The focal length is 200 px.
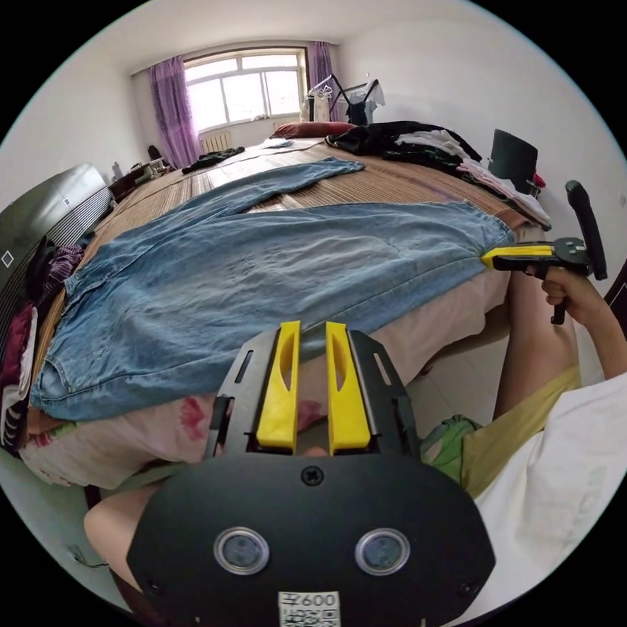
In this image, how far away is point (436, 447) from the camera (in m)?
0.397

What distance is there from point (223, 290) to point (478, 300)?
0.591 meters

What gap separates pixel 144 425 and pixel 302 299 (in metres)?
0.357

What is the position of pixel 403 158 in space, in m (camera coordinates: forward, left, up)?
(0.927, -0.542, 0.937)

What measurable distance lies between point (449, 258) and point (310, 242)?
319 mm

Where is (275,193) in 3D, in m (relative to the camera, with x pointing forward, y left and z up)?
(0.638, 0.135, 0.431)

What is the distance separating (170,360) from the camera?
25.5cm

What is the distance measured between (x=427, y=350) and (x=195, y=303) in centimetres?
49.2

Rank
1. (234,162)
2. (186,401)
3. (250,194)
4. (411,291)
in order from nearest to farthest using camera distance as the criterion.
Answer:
(186,401), (411,291), (250,194), (234,162)

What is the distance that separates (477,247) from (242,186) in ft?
2.881

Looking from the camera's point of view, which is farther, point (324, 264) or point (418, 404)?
point (418, 404)

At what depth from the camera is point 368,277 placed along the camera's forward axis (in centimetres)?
34.8

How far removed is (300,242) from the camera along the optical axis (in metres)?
0.418

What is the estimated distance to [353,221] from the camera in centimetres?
47.1

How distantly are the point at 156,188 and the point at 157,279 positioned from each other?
1609 mm

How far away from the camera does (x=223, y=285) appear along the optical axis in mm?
349

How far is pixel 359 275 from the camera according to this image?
0.354 m

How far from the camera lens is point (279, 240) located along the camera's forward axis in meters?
0.421

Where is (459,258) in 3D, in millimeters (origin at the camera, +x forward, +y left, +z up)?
(395, -350, 136)

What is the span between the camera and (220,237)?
42.4 cm

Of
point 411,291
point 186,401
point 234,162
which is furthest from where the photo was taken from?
point 234,162

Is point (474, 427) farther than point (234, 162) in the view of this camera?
No

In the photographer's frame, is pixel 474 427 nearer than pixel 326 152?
Yes
